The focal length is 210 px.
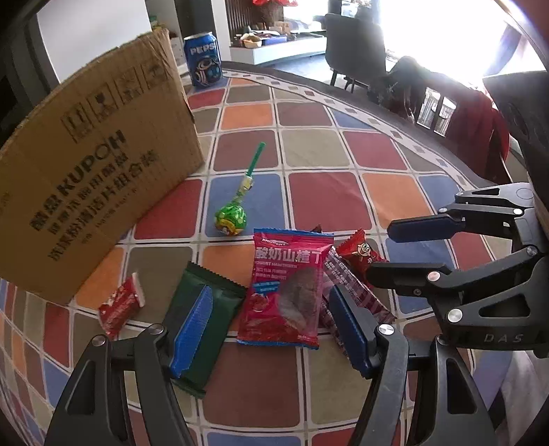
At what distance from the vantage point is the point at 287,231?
146 millimetres

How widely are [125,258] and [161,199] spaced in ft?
0.23

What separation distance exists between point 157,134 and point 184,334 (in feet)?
0.49

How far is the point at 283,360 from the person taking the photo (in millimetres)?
122

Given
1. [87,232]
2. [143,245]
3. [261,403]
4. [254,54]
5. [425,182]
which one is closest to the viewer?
[261,403]

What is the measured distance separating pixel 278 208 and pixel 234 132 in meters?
0.13

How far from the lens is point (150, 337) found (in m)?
0.06

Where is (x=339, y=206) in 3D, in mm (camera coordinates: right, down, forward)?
(57, -15, 183)

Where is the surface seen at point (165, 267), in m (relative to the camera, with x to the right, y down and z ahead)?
(-0.090, 0.036, 0.158)

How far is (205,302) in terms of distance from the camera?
3.91 inches

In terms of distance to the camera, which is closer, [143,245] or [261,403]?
[261,403]

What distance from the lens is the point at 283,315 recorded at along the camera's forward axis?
125mm

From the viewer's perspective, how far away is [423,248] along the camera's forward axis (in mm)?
158

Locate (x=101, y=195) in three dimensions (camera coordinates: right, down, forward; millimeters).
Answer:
(-137, -24, 128)

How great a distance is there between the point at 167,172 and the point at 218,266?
10.1 centimetres

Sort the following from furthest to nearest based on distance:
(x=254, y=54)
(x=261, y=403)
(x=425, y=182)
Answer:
(x=254, y=54) → (x=425, y=182) → (x=261, y=403)

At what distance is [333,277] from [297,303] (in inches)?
1.32

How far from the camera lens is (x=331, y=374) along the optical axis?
0.379 feet

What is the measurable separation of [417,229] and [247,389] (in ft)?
0.54

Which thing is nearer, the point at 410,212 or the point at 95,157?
the point at 95,157

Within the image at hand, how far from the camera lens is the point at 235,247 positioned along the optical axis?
0.546 feet

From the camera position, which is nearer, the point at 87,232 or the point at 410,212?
the point at 87,232

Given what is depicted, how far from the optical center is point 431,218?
0.12 m
